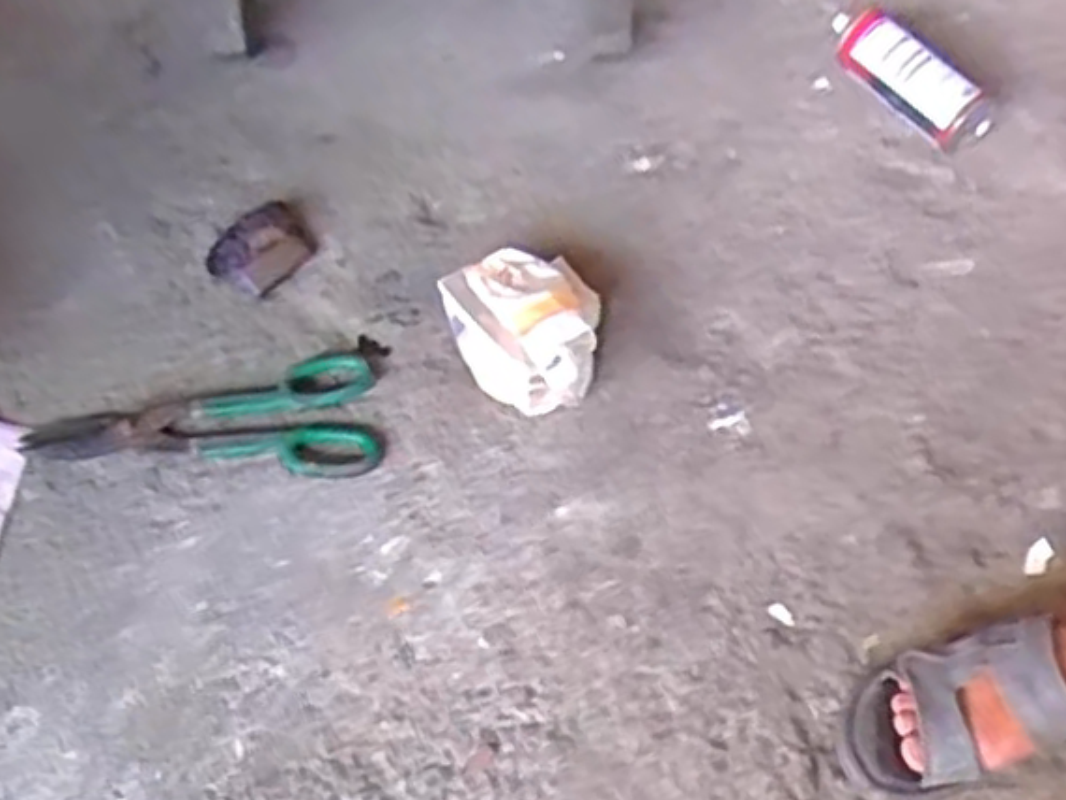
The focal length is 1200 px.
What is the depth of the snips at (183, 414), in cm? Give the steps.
Edges: (20, 448), (389, 350)
True size ≈ 32.6 cm
Size in the image = √((389 - 20)² + (448 - 350)²) = 382 px
Depth = focal length · true size / size in the image = 1200 · 32.6 / 382 = 102.4 cm
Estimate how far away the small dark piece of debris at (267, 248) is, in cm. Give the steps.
Edges: (215, 279), (298, 207)
True size ≈ 10.0 cm
Size in the image = √((298 - 215)² + (279 - 207)²) = 110 px
Depth = focal length · true size / size in the image = 1200 · 10.0 / 110 = 109.1 cm
